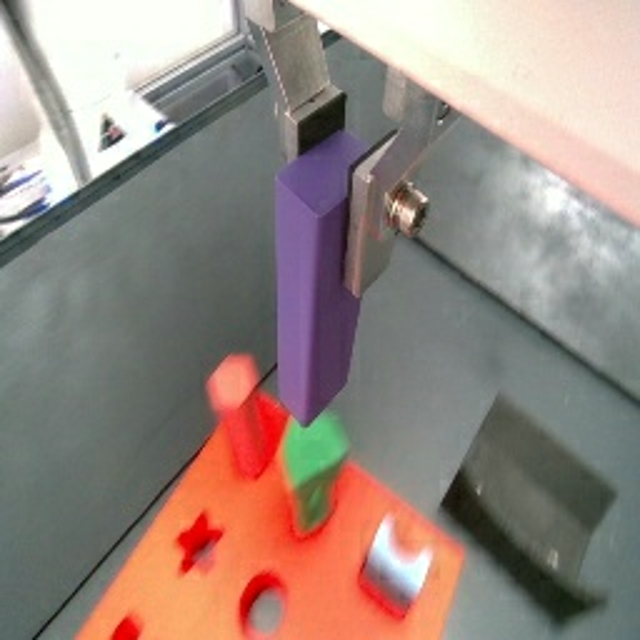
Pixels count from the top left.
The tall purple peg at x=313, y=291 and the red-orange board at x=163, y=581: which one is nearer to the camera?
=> The tall purple peg is nearer the lens.
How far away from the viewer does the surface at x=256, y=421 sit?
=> Roughly 0.306 metres from the viewpoint.
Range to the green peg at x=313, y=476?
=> Roughly 0.251 metres.
